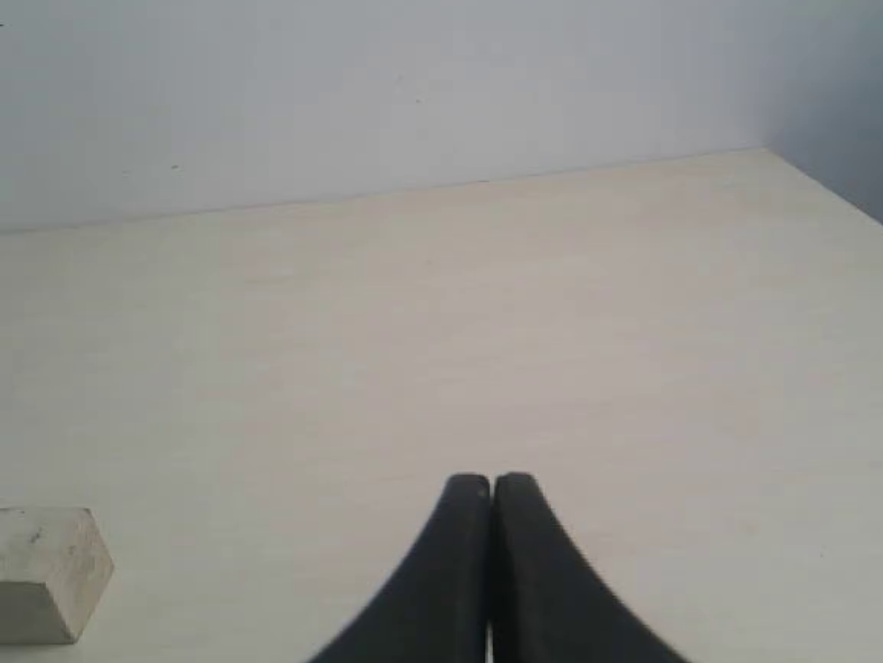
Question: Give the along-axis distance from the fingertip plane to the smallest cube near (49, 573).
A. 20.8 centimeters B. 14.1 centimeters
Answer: B. 14.1 centimeters

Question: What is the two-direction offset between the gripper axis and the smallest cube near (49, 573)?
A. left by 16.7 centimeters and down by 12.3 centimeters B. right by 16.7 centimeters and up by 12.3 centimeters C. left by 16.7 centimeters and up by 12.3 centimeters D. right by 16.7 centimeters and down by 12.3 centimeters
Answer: A. left by 16.7 centimeters and down by 12.3 centimeters

